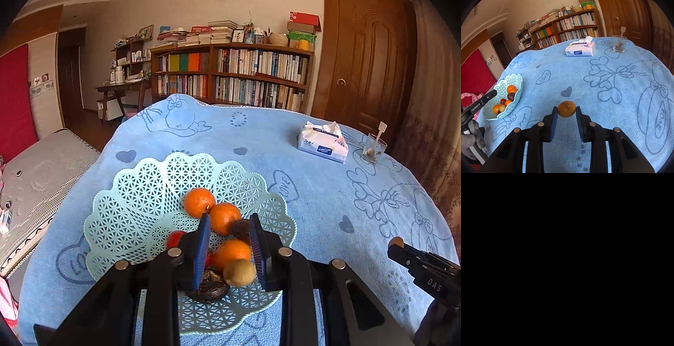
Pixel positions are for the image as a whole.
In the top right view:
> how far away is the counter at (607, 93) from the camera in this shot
18.0 centimeters
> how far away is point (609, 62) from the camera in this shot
26.1 centimeters
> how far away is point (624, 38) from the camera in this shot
27.3 centimeters
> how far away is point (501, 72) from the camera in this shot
268.2 centimeters
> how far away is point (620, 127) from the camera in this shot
11.6 centimeters
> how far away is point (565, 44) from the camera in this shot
48.7 centimeters
